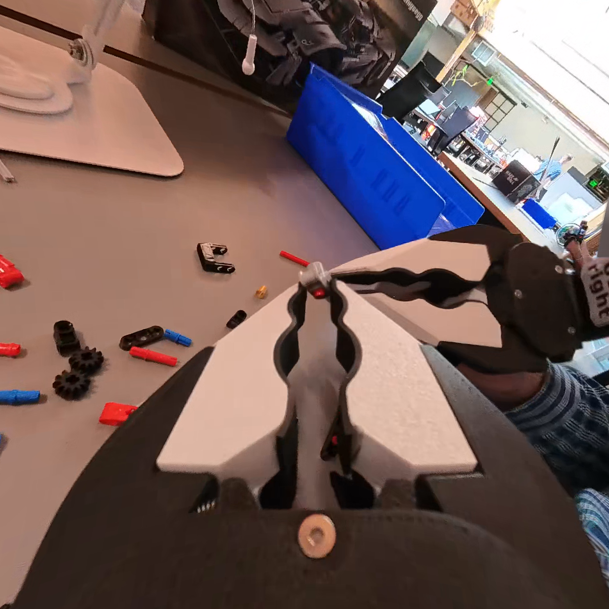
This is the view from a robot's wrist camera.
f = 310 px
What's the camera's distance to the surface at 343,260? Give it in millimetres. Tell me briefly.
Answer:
Close to 367 mm.
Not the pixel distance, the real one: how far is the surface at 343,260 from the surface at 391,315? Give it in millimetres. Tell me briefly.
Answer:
213 mm or so.
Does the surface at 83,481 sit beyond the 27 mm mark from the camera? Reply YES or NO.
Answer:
YES.
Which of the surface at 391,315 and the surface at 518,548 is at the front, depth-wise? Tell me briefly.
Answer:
The surface at 518,548 is nearer.
